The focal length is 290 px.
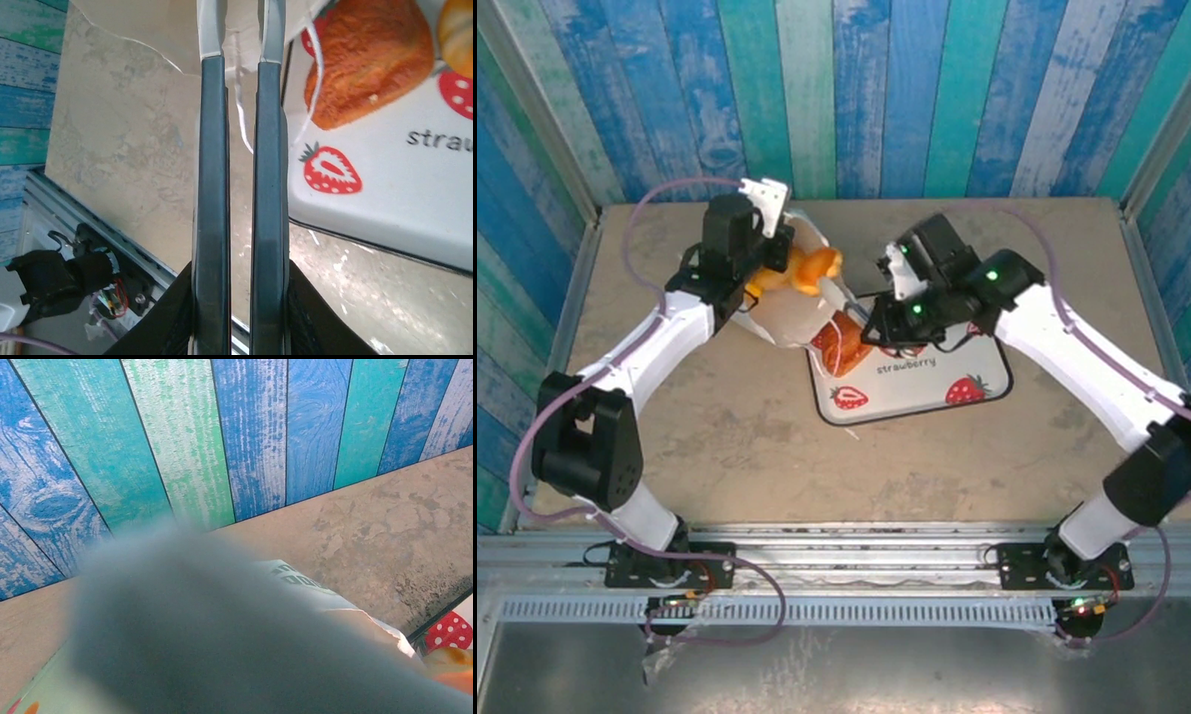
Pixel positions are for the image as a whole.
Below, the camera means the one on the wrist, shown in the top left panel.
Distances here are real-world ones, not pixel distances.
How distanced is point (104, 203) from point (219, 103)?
1.553 feet

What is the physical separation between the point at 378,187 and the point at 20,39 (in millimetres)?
643

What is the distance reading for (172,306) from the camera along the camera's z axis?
2.51 inches

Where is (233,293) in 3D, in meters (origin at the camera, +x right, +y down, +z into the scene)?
(-0.003, 0.150, 0.369)

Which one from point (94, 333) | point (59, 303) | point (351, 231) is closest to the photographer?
point (351, 231)

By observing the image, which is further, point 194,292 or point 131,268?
point 131,268

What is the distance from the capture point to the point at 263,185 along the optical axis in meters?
0.078

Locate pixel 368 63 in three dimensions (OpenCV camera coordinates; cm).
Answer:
(10.7, -9.2, 23.4)

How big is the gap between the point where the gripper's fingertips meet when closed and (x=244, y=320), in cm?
30.7

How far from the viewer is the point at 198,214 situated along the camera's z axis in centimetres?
7.6

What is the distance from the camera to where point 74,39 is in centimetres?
50.8

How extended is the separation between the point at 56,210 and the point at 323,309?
642 mm

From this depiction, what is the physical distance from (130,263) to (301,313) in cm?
45.6

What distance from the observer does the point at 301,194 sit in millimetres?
309

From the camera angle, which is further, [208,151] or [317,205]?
[317,205]

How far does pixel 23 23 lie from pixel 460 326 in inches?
29.87

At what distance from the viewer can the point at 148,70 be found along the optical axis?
1.375 feet

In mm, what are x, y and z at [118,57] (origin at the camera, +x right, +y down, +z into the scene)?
(-185, -186, 451)

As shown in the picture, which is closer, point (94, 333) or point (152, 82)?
point (152, 82)

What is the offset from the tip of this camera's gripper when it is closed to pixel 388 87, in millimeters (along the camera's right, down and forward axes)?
(126, -107, 146)

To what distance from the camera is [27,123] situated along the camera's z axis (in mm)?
592

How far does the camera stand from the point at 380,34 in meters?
0.222

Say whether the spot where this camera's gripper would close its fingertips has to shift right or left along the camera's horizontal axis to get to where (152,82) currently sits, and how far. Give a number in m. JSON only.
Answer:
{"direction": "left", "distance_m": 0.123}

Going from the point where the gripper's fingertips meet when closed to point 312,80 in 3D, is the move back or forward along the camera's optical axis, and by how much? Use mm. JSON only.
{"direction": "forward", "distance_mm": 169}

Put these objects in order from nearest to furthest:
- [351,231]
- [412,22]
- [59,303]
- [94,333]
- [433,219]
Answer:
1. [412,22]
2. [433,219]
3. [351,231]
4. [59,303]
5. [94,333]

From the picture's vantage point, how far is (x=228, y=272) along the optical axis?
74 millimetres

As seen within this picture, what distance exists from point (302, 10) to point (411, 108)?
13.4cm
